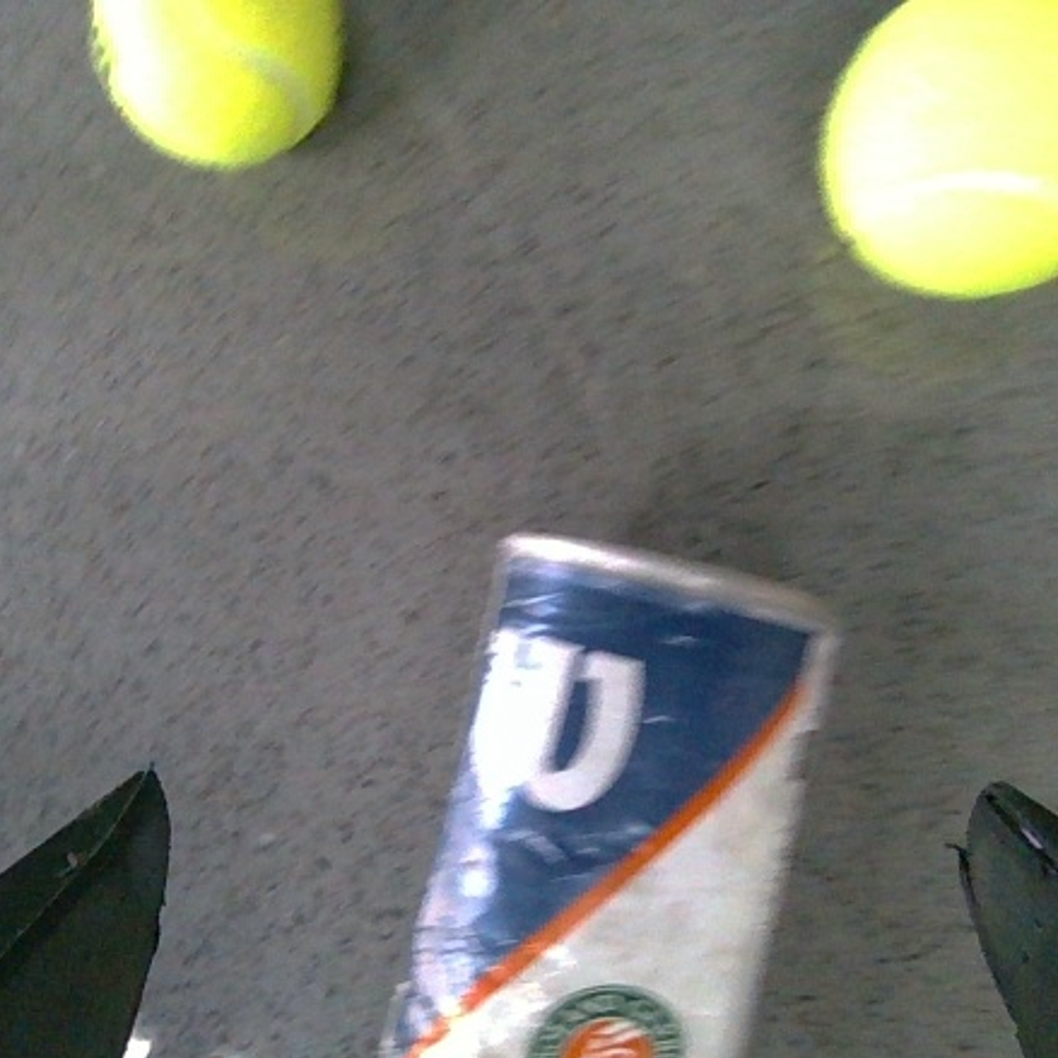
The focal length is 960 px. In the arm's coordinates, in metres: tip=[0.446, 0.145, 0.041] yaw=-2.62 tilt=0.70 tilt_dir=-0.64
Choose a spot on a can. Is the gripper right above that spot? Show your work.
Can: pixel (574, 1006)
Where the gripper would land: (643, 763)
Gap right in the picture ≈ -0.012 m
Gap up in the picture ≈ -0.044 m
Picture right, in the arm's axes = (cos(yaw), sin(yaw)) = (cos(-2.62), sin(-2.62)) = (-0.867, -0.498)
Picture up, in the arm's axes = (-sin(yaw), cos(yaw)) = (0.498, -0.867)
Move = gap right × picture right + gap up × picture up = -0.012 × (-0.867, -0.498) + (-0.044) × (0.498, -0.867) = (-0.012, 0.044) m
Target = tip + move = (0.446, 0.145) + (-0.012, 0.044) = (0.434, 0.189) m
Length of the move = √((-0.012)² + 0.044²) = 0.046 m
Lined up (within 0.02 m)? 0.046 ≥ 0.02, so no
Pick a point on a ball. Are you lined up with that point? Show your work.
Ball: pixel (996, 131)
Where the gripper would land: (643, 763)
Gap right in the picture ≈ 0.066 m
Gap up in the picture ≈ 0.120 m
Picture right, in the arm's axes = (cos(yaw), sin(yaw)) = (cos(-2.62), sin(-2.62)) = (-0.867, -0.498)
Picture up, in the arm's axes = (-sin(yaw), cos(yaw)) = (0.498, -0.867)
Move = gap right × picture right + gap up × picture up = 0.066 × (-0.867, -0.498) + 0.120 × (0.498, -0.867) = (0.003, -0.137) m
Target = tip + move = (0.446, 0.145) + (0.003, -0.137) = (0.449, 0.008) m
Length of the move = √(0.003² + (-0.137)²) = 0.137 m
Lined up (within 0.02 m)? 0.137 ≥ 0.02, so no
